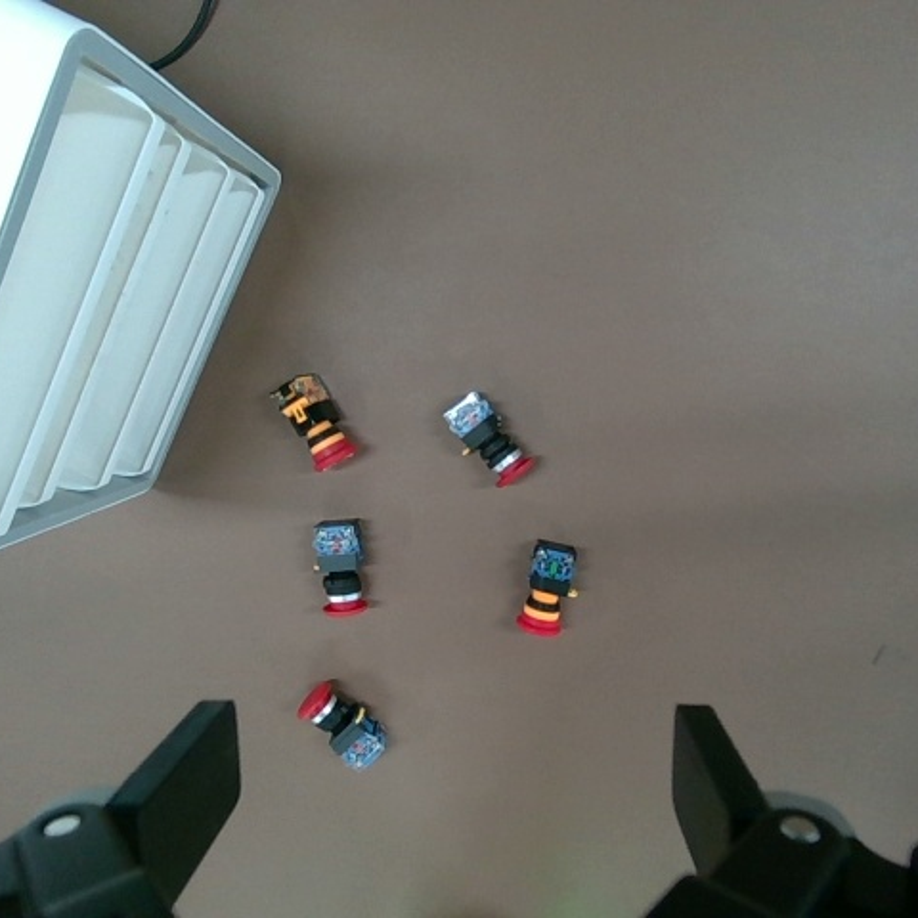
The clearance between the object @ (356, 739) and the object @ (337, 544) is 70 mm.
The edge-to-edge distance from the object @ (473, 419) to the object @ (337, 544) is 108 mm.
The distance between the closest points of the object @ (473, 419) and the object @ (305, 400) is 78 mm.
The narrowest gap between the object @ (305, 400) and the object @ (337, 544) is 44 mm.
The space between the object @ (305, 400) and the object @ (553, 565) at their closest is 168 mm.
